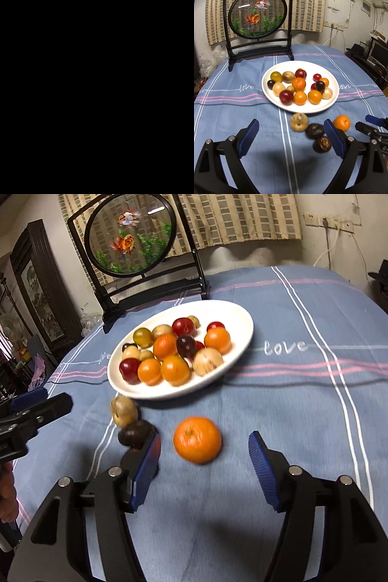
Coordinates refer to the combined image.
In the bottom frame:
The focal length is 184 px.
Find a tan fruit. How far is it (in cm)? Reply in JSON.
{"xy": [124, 410], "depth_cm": 20.7}
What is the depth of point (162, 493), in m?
0.160
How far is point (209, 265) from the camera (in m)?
0.949
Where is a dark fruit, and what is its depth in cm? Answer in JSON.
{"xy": [136, 435], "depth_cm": 18.0}
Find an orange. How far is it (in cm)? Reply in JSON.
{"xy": [197, 444], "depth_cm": 15.6}
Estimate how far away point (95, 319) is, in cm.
131.5
